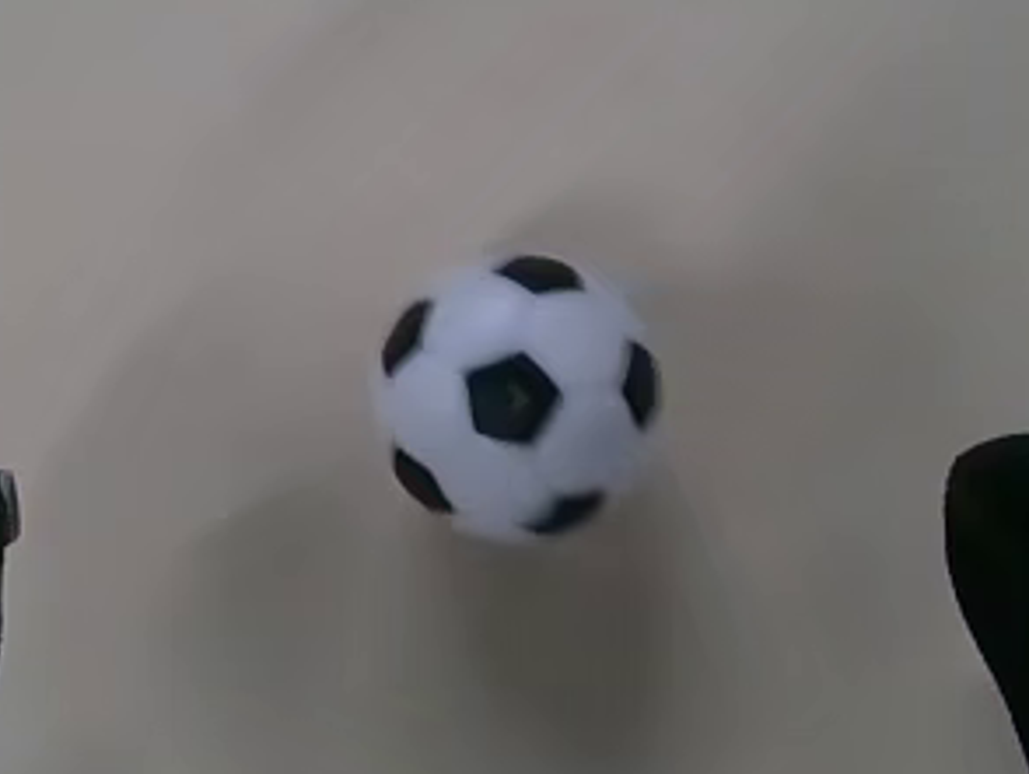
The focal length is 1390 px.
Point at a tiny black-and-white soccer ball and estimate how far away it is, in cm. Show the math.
Position in the image: (516, 387)
Edges: (387, 432), (656, 365)
Size in the image = √((656 - 387)² + (432 - 365)²) = 277 px
Actual size ≈ 2.2 cm
Depth = focal length × actual size / size in the image = 1390 × 2.2 / 277 = 11.0 cm
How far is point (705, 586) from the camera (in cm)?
11.4
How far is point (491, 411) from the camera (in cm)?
10.5
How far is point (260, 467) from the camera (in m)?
0.122
